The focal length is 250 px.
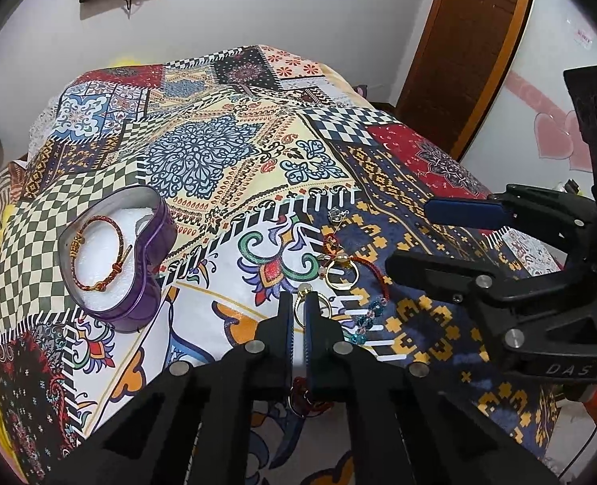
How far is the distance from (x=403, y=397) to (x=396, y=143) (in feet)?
0.945

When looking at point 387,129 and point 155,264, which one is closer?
point 155,264

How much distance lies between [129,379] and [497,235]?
0.318 m

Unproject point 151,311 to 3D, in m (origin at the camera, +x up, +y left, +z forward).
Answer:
(-0.045, 0.094, 0.133)

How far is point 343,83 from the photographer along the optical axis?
1.776 feet

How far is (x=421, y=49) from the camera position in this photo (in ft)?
4.262

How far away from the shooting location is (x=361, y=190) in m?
0.182

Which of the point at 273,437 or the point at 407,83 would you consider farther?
the point at 407,83

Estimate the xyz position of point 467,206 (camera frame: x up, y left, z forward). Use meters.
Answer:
(0.021, -0.102, 0.121)

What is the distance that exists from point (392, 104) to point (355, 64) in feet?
2.104

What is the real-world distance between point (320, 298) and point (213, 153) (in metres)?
0.169

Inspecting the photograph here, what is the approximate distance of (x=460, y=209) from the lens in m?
0.125

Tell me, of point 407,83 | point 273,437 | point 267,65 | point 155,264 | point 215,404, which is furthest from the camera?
point 407,83

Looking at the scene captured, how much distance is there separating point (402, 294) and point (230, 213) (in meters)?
0.119

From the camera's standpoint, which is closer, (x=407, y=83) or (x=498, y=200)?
(x=498, y=200)

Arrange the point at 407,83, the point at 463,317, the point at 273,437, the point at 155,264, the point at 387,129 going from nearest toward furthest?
the point at 273,437 → the point at 463,317 → the point at 155,264 → the point at 387,129 → the point at 407,83

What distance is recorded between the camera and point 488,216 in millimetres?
112

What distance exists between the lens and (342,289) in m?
0.127

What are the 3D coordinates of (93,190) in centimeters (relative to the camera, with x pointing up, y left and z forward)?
(5.1, 20.7, 17.9)

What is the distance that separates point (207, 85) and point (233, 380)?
63.1 cm

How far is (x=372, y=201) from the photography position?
0.185 meters

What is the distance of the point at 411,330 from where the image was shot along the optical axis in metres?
0.111

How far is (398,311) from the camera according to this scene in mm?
118
